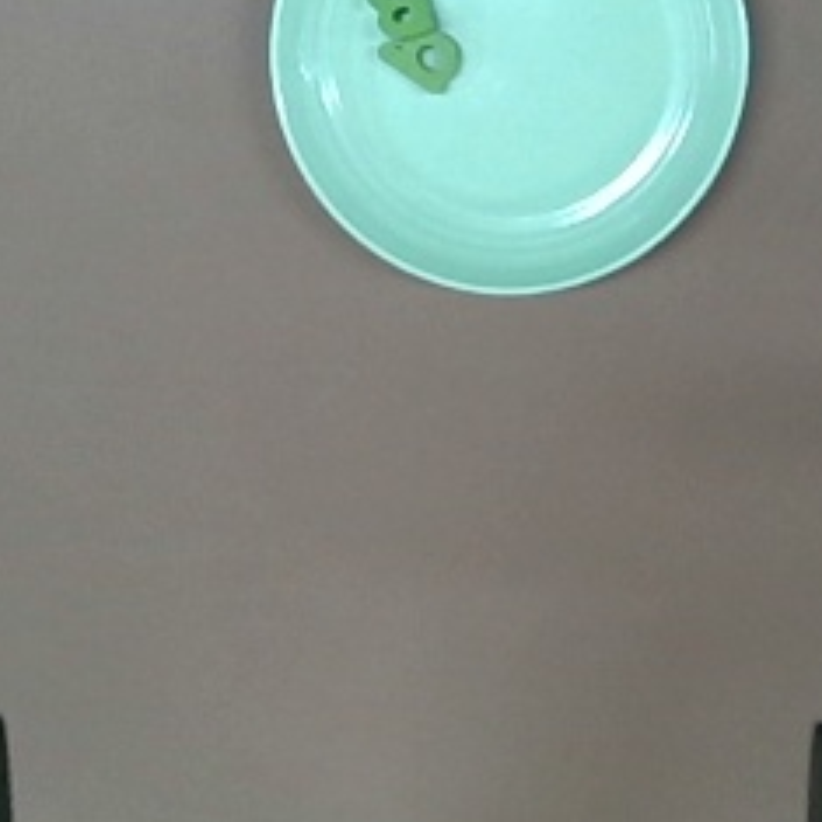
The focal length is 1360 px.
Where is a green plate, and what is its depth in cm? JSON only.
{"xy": [578, 131], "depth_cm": 59.1}
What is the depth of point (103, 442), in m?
0.64
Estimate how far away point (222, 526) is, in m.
0.65
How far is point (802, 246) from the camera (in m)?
0.60
